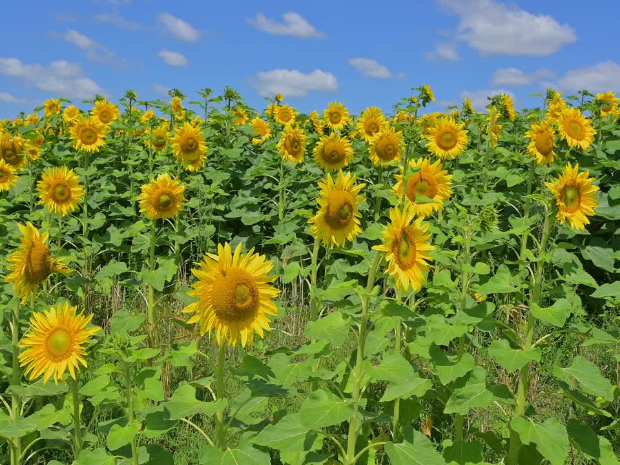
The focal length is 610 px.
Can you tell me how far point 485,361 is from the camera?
4862 millimetres

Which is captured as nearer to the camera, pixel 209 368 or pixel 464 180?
pixel 209 368

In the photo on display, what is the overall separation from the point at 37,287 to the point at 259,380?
4.94 feet

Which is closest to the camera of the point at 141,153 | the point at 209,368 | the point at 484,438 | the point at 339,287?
the point at 339,287

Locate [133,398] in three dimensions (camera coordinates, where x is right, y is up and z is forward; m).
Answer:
(-0.82, -0.77, 2.85)

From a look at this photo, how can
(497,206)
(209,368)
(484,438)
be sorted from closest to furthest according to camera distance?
(484,438) < (209,368) < (497,206)

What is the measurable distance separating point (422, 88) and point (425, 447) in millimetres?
4264

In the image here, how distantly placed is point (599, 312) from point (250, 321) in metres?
5.05

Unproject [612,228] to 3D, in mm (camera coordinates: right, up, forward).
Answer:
(3359, 47, 6621)

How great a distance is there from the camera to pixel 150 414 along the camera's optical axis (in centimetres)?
271

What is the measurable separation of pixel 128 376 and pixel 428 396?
162 cm

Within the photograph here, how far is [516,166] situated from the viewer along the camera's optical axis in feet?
25.6

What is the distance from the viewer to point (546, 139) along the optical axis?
5.00 meters

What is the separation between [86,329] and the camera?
2950mm

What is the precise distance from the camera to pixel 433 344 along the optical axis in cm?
313

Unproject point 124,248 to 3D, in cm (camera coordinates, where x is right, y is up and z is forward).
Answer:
(-188, -16, 622)

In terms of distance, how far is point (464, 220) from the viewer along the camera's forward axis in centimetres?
381

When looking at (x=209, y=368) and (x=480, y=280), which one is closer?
(x=480, y=280)

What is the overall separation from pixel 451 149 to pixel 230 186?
3093mm

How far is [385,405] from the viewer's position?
3.61 metres

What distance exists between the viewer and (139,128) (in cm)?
1144

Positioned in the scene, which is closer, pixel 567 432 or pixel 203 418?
pixel 567 432

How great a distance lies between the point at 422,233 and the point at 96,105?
24.3ft
